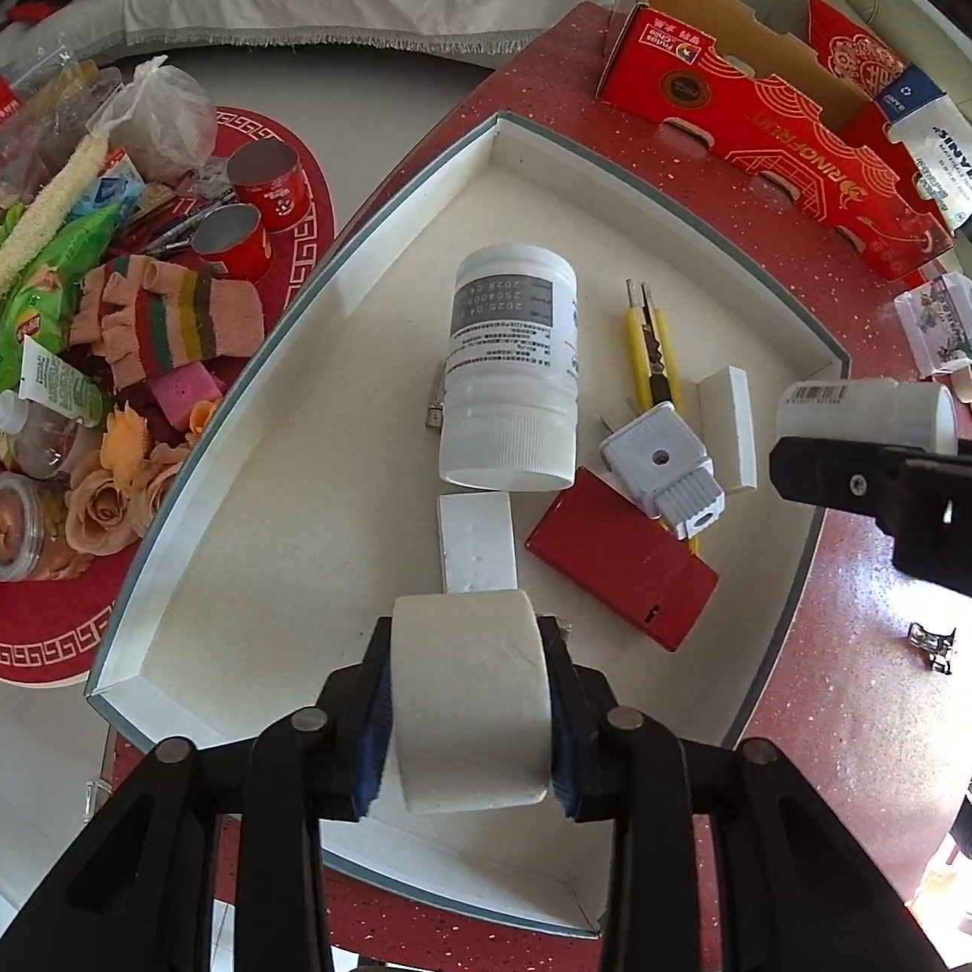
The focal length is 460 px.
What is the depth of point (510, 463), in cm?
11.3
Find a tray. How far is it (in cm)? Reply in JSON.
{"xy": [293, 529], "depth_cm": 15.4}
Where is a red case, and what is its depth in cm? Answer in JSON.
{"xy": [591, 536], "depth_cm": 15.2}
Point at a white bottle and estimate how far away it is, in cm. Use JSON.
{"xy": [512, 362], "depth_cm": 11.5}
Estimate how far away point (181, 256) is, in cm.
33.3
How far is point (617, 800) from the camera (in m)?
0.06
